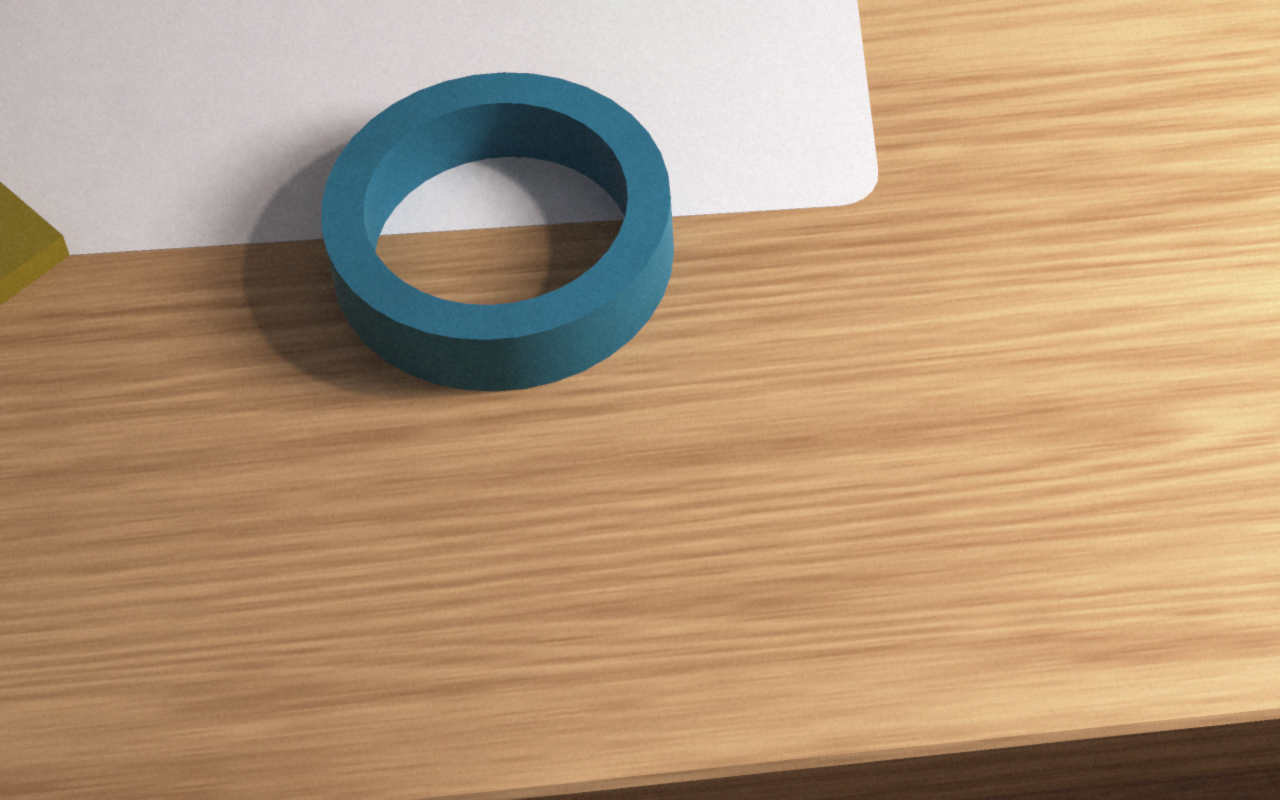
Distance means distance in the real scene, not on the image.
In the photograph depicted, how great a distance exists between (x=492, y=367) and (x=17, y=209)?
0.518 feet

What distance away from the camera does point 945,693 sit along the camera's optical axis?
719 millimetres

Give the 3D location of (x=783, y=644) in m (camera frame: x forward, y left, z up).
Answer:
(0.730, -0.038, -0.064)

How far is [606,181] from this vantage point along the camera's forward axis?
82.2 cm

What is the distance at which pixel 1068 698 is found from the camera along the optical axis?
71.6 cm

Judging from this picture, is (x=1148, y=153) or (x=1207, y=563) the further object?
(x=1148, y=153)

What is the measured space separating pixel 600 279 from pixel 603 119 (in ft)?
0.20

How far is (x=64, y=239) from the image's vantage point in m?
0.82

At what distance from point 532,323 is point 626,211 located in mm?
47

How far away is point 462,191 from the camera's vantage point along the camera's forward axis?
0.83m

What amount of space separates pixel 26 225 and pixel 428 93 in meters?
0.12

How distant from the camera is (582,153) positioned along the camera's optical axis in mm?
823

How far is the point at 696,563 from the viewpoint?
0.75m

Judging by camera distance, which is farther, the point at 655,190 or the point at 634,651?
the point at 655,190

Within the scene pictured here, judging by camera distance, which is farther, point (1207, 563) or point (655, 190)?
point (655, 190)

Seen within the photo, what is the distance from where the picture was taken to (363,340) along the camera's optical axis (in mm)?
795

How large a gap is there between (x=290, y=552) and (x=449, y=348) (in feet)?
0.23

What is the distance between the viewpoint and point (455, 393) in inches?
30.90

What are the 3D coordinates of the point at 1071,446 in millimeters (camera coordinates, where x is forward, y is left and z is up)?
(763, -119, -13)

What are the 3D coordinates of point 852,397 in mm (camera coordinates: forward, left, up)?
(777, -60, 1)

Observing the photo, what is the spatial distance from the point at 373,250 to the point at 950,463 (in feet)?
0.57
